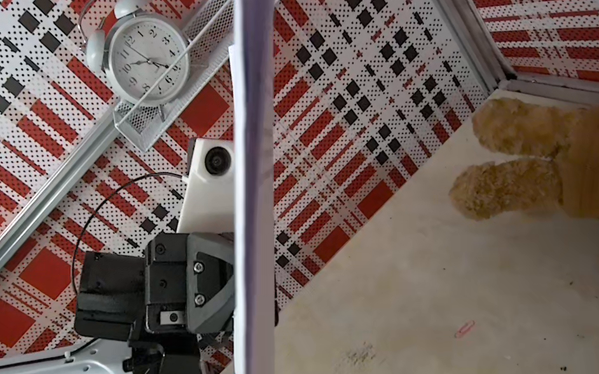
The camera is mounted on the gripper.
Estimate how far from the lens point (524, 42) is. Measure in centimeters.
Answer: About 74 centimeters.
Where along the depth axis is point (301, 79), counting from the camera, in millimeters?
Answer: About 721 millimeters.
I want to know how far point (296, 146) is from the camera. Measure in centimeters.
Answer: About 75 centimeters.
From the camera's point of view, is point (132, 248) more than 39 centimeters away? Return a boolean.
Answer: True
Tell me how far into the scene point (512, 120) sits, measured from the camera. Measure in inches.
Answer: About 22 inches.
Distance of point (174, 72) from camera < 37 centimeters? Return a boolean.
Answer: False
